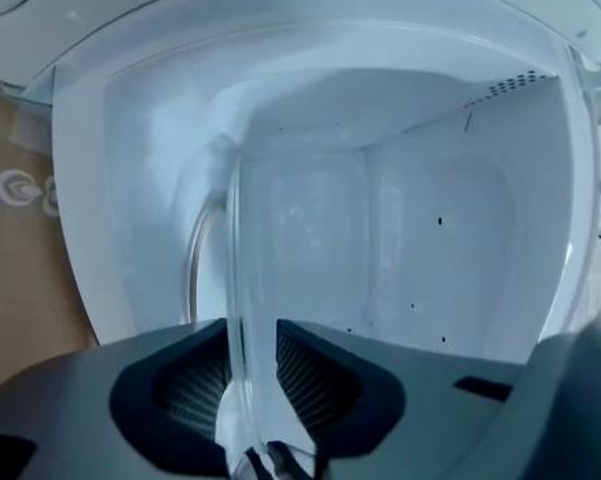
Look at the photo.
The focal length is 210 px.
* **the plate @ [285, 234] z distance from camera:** 0.315 m
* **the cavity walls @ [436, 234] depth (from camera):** 0.190 m
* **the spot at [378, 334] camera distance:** 0.308 m
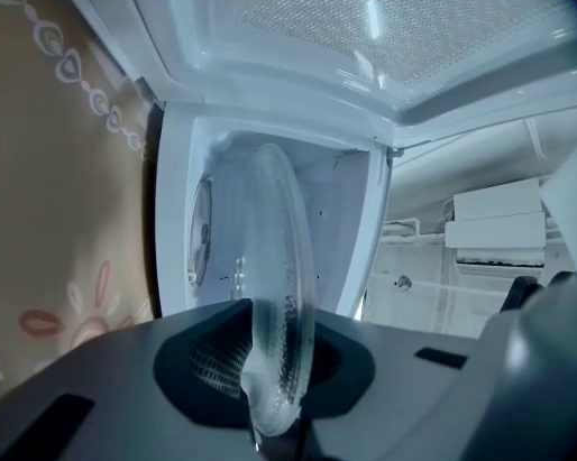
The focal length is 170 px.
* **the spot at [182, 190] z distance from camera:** 0.123 m
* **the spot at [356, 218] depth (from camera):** 0.188 m
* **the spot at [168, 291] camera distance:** 0.139 m
